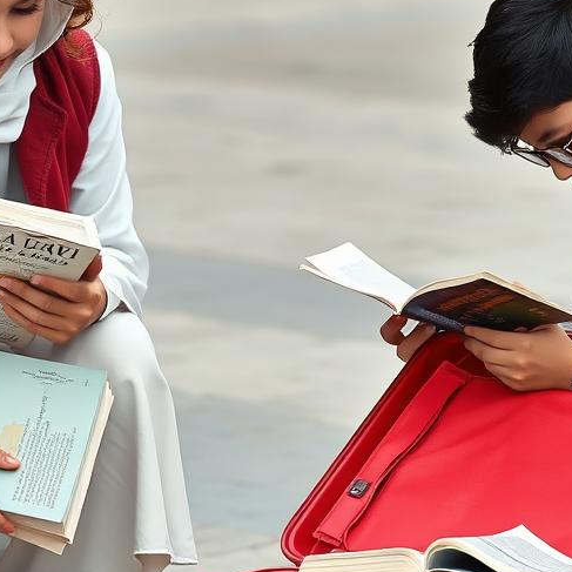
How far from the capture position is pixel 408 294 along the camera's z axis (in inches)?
283

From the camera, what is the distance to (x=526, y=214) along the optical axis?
15.9m

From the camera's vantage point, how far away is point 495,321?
7.23 meters

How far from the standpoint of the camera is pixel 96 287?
748 cm

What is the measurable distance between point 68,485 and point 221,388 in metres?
4.64

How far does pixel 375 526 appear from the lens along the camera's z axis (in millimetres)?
7296

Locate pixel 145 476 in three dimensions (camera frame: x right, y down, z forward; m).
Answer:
(-0.22, 0.30, 7.56)

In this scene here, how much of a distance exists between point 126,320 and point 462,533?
786 mm

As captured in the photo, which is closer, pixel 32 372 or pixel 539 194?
pixel 32 372

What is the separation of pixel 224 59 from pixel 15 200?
1402 cm

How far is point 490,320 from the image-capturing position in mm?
7226

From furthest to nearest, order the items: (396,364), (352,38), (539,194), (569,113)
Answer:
(352,38) > (539,194) > (396,364) > (569,113)

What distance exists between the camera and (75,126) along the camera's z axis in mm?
7937

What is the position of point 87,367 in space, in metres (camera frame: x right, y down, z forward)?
(-0.32, 0.13, 7.56)

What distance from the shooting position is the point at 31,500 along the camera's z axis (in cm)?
720

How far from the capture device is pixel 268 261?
1461cm

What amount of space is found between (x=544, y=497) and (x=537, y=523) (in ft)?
0.15

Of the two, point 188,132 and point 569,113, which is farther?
point 188,132

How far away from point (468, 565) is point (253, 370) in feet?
17.2

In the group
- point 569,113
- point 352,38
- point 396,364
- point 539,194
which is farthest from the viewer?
point 352,38

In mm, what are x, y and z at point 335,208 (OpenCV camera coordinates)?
(165, -260, 15942)

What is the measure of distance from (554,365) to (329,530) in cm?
43
